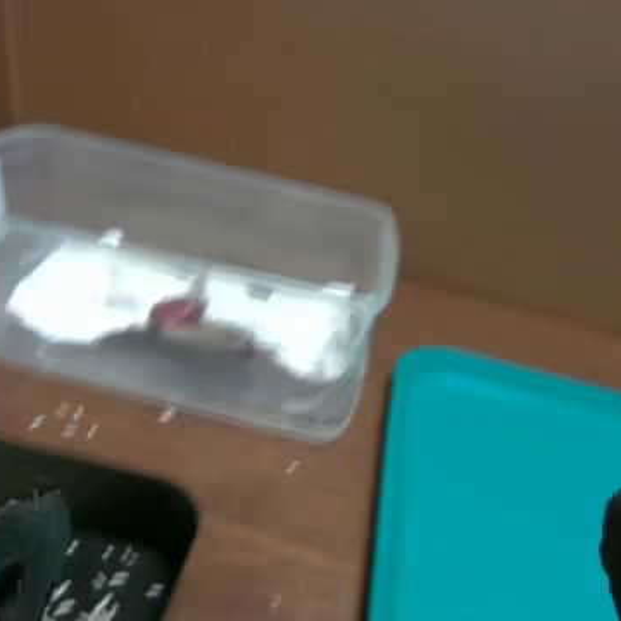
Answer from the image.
> Tell me how far the end effector's fingertips are from the black tray @ <126, 508>.
A) 14.3 centimeters
B) 20.2 centimeters
B
